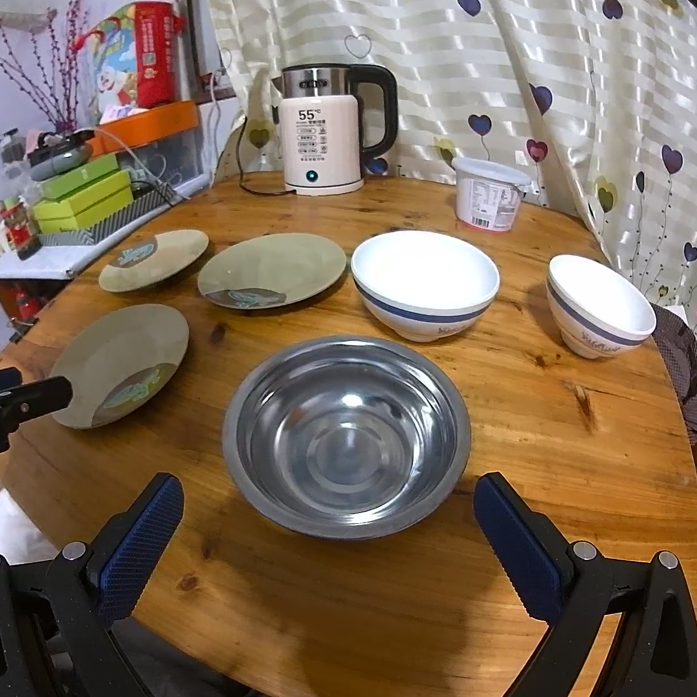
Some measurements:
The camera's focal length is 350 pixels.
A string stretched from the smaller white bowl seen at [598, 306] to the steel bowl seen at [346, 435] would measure 27 centimeters.
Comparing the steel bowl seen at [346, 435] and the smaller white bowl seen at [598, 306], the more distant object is the smaller white bowl.
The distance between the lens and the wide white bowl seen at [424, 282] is 27 centimeters.
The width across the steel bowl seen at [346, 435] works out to 13 centimeters.
